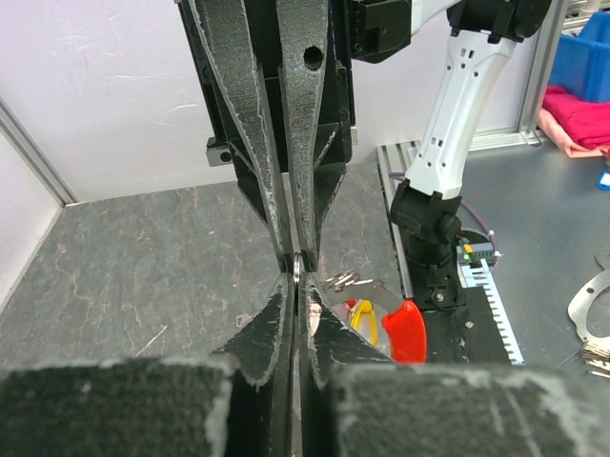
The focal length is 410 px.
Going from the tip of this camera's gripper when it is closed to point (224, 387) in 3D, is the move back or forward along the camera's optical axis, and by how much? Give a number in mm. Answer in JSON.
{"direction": "back", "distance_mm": 117}

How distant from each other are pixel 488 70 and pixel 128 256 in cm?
66.4

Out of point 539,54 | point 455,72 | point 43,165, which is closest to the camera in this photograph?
point 455,72

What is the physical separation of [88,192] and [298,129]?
94.8 centimetres

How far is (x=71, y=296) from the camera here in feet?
2.381

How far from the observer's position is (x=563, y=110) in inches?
30.70

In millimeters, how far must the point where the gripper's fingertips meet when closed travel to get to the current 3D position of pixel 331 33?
98

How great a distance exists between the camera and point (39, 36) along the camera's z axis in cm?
70.8

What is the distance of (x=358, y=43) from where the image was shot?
0.276 metres

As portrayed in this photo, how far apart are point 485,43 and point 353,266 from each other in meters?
0.364

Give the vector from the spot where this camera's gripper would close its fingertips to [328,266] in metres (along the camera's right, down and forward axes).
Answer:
(0.041, 0.043, 0.528)

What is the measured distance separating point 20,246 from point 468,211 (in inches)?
34.12

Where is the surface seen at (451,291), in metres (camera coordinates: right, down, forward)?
(0.208, 0.091, 0.589)

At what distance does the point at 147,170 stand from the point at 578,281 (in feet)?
2.736

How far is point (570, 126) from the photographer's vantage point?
0.754 meters

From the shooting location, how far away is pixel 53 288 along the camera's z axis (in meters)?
0.749

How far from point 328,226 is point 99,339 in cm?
42.2

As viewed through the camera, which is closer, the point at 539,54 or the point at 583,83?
the point at 539,54

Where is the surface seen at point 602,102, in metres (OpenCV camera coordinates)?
(0.559, -0.237, 0.772)

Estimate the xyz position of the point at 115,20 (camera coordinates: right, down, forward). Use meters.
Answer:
(-0.321, -0.353, 0.691)

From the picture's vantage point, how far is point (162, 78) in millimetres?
763

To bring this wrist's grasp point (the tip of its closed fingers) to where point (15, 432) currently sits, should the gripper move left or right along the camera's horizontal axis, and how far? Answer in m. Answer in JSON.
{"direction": "left", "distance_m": 0.018}

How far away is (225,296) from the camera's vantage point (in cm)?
66.8

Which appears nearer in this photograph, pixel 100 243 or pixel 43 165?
pixel 100 243

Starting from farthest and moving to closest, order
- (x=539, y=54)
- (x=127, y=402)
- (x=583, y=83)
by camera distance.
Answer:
(x=583, y=83)
(x=539, y=54)
(x=127, y=402)

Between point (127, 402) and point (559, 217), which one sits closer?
point (127, 402)

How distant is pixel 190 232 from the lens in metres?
0.789
